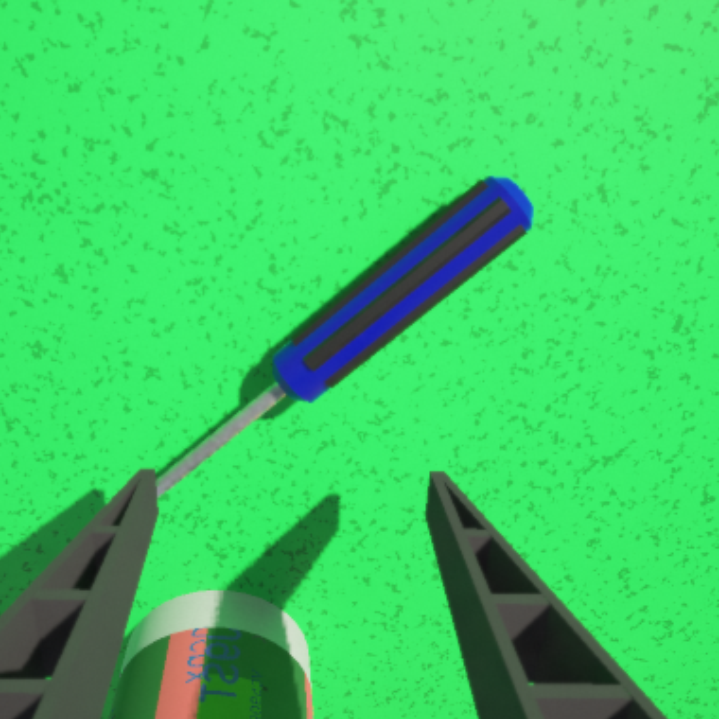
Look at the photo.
Operator: What is the range offset of the surface at (443, 356) behind the surface at (473, 87)? Reply in plain English.
Robot: The surface at (443, 356) is more remote from the camera than the surface at (473, 87) by 1.1 in.
Operator: What's the camera's distance to the screwdriver at (383, 305)? Reply in plain English.
Robot: As far as I can tell, the screwdriver at (383, 305) is 5.9 in from the camera.
Operator: So how far away from us is the surface at (464, 27) in this picture? Reply in plain English.
Robot: The depth of the surface at (464, 27) is 5.6 in.
